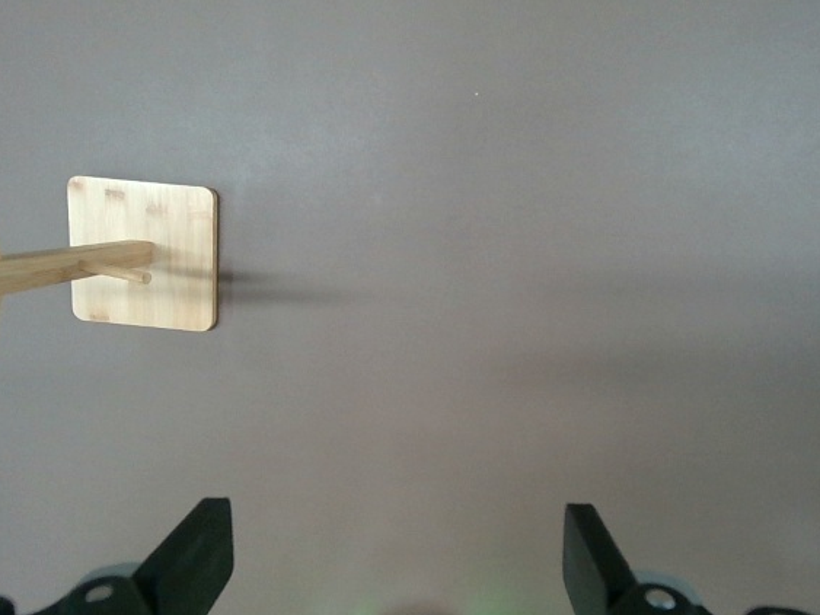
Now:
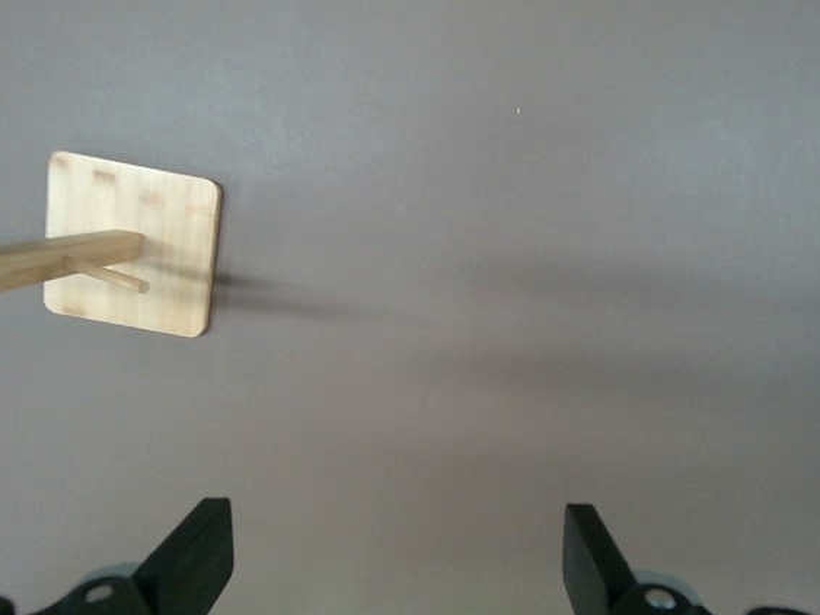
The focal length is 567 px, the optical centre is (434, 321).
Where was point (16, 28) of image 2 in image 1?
[31, 73]
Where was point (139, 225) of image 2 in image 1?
[147, 234]
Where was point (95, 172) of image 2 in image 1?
[106, 191]
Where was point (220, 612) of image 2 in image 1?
[253, 588]
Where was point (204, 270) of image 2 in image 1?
[208, 269]
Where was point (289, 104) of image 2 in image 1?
[269, 111]
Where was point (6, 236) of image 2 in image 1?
[36, 256]
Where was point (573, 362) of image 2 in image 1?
[556, 324]
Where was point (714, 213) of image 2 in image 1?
[676, 169]
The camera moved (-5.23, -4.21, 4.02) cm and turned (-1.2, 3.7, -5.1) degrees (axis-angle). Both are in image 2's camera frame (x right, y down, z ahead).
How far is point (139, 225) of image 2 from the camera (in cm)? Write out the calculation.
Match in image 1: (147, 234)
Lens distortion: small
Without the rotation = (147, 234) rotated by (1.2, -3.7, 5.1) degrees = (108, 191)
Parallax in y = 191 - 225 = -34 px
Pixels from centre = 191 - 321 = -130 px
Depth = (focal length * move down - pixels from centre * move ahead) / parallax = (567 * (-4.21) - (-130) * 4.02) / (-34) = (-2387.07 - (-522.6)) / (-34) = -1864.47 / (-34) = 54.8 cm
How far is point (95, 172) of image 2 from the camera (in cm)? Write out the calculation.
Match in image 1: (106, 191)
Lens distortion: small
Without the rotation = (106, 191) rotated by (1.2, -3.7, 5.1) degrees = (67, 141)
Parallax in y = 141 - 172 = -31 px
Pixels from centre = 141 - 321 = -180 px
Depth = (focal length * move down - pixels from centre * move ahead) / parallax = (567 * (-4.21) - (-180) * 4.02) / (-31) = (-2387.07 - (-723.6)) / (-31) = -1663.47 / (-31) = 53.7 cm
